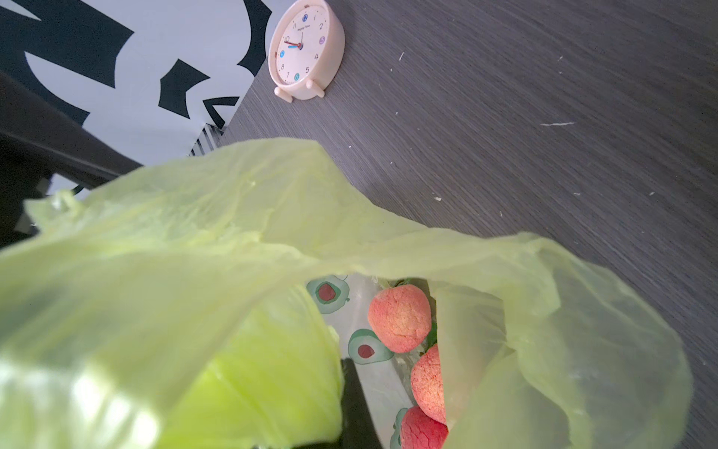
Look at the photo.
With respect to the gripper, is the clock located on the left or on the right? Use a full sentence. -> With respect to the fingers, the clock is located on the left.
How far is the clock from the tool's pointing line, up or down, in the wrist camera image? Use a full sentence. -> In the tool frame, the clock's up/down displacement from the approach line is 151 mm up.
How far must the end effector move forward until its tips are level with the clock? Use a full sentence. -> The forward offset of the clock from the gripper's fingertips along the gripper's axis is 373 mm.
